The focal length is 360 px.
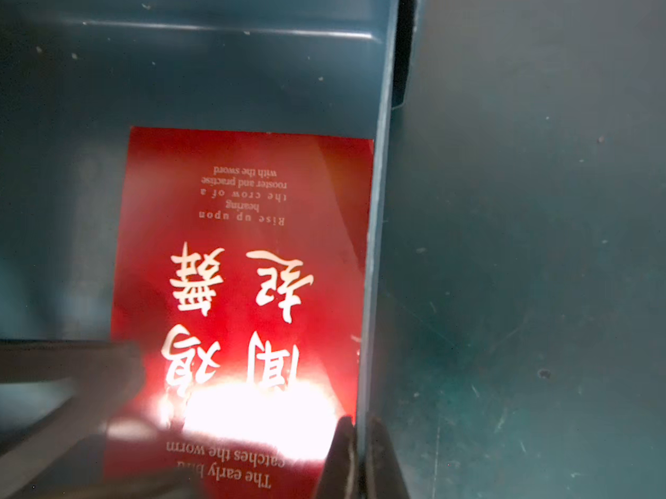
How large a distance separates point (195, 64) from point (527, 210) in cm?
14.5

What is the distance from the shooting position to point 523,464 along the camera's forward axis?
13.7 cm

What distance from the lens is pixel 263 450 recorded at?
5.49 inches

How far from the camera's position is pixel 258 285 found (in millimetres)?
140

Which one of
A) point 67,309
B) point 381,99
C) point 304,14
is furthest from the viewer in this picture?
point 67,309

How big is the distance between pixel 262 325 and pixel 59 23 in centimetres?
14.8

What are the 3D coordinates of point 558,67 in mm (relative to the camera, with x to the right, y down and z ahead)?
(91, -69, 138)

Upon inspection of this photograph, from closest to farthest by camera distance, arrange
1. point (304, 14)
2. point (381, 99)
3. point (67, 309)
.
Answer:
point (381, 99) < point (304, 14) < point (67, 309)

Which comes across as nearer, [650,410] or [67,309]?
[650,410]

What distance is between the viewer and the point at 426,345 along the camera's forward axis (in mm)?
142

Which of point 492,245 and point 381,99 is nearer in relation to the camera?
point 381,99

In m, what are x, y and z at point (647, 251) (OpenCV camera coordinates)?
(0.122, 0.001, 0.133)

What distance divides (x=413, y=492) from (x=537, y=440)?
0.052 meters

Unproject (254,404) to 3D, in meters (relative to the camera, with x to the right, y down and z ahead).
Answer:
(-0.030, 0.056, 0.142)

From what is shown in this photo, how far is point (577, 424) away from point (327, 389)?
97 mm

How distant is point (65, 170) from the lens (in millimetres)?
156

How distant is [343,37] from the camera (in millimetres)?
137

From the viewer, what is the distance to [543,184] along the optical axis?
138 millimetres

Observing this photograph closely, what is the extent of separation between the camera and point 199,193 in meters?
0.146

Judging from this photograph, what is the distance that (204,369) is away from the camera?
146 millimetres

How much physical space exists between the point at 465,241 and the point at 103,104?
0.525 feet

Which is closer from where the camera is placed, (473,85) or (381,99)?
(381,99)

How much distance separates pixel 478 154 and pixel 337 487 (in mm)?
120
